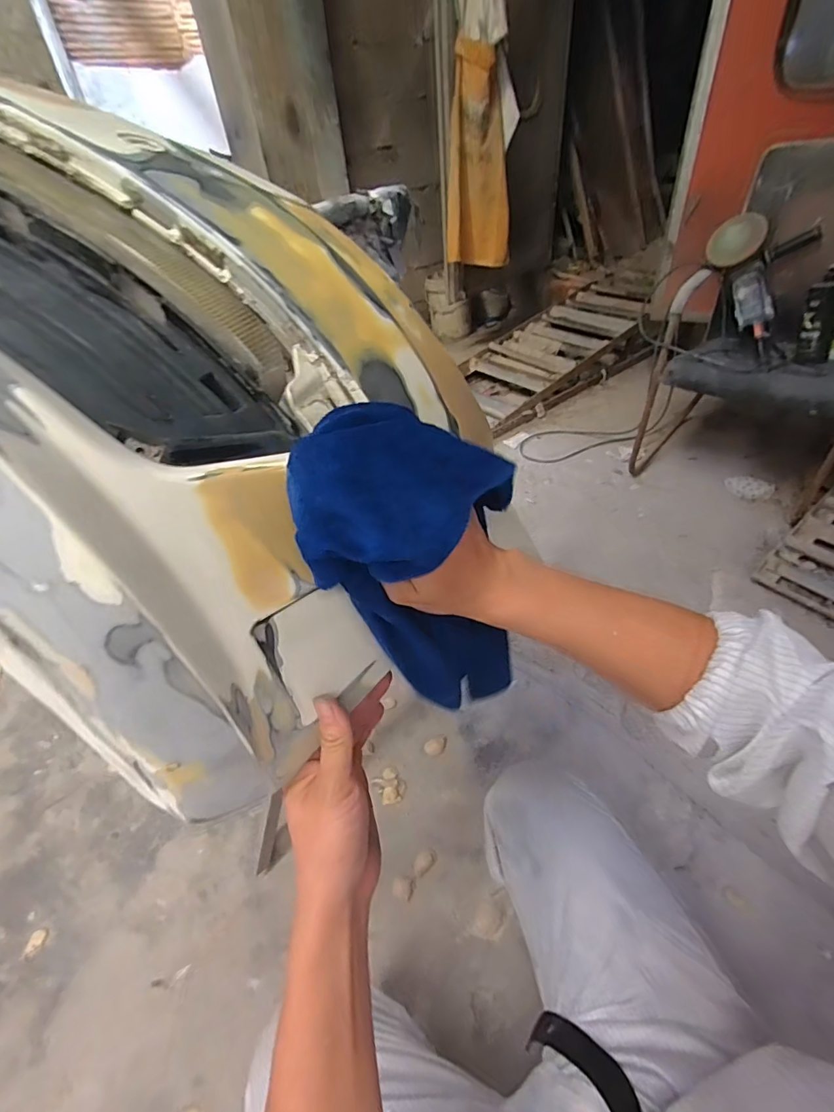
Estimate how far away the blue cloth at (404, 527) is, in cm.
37.6
